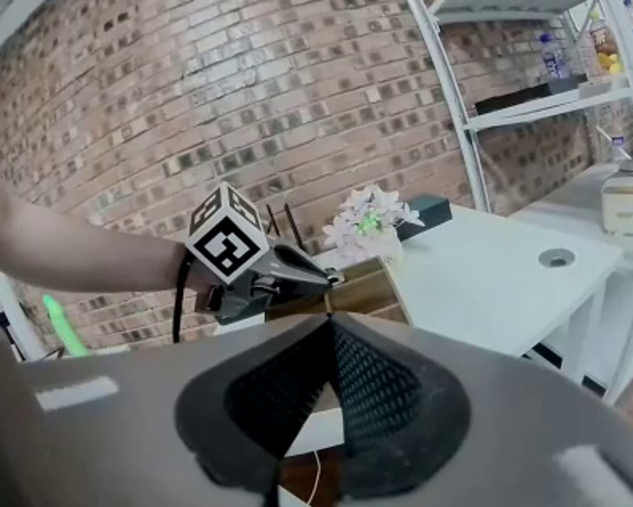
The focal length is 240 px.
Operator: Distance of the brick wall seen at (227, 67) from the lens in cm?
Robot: 60.6 centimetres
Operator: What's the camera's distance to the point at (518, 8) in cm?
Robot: 45.6 centimetres
